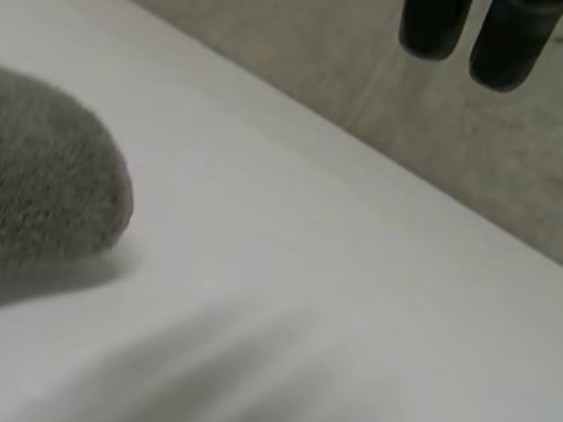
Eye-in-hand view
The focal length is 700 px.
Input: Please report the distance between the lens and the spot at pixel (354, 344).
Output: 360 mm
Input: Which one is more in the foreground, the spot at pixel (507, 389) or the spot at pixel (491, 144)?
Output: The spot at pixel (507, 389)
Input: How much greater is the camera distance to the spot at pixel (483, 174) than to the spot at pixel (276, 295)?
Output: 315 mm
